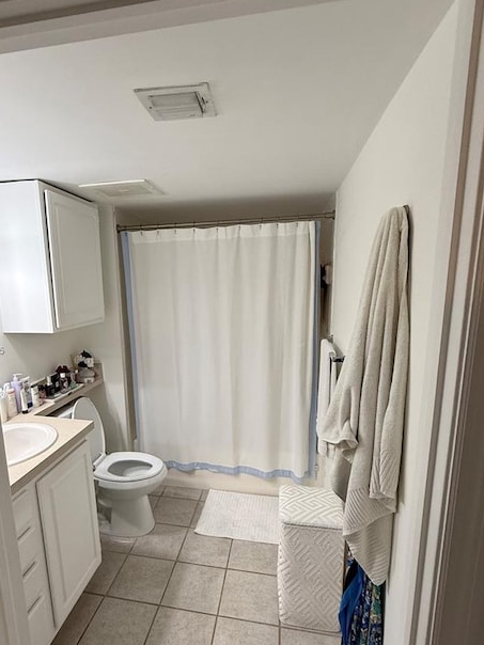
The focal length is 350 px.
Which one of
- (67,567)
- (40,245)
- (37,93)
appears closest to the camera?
(37,93)

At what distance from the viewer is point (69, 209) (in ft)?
6.57

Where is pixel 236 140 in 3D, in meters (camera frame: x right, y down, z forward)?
(-0.03, -0.69, 1.43)

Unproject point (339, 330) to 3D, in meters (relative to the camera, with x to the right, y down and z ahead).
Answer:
(0.54, 0.06, 2.08)

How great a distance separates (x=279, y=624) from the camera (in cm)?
162

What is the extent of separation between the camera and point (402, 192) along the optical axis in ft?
3.50

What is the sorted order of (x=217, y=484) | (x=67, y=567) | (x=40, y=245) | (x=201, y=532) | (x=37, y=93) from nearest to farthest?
(x=37, y=93) → (x=67, y=567) → (x=40, y=245) → (x=201, y=532) → (x=217, y=484)

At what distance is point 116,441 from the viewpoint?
2630 mm

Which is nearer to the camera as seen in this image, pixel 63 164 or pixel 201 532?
pixel 63 164

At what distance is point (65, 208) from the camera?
6.43 ft

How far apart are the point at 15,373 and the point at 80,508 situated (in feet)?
2.79

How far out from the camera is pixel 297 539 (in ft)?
5.18

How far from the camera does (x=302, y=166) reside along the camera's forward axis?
5.90ft

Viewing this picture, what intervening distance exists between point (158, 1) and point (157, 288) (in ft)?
6.99

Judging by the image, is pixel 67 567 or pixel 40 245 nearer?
pixel 67 567

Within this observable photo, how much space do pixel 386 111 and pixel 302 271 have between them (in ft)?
4.01

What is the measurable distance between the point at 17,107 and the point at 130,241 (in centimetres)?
146

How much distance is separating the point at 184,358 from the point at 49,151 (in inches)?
62.4

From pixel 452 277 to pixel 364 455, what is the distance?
24.4 inches

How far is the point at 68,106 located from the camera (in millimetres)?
1080

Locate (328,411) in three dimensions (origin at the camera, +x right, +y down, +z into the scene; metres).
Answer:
(0.29, 0.31, 1.21)

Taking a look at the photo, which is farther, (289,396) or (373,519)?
(289,396)

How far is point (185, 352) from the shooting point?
262 centimetres
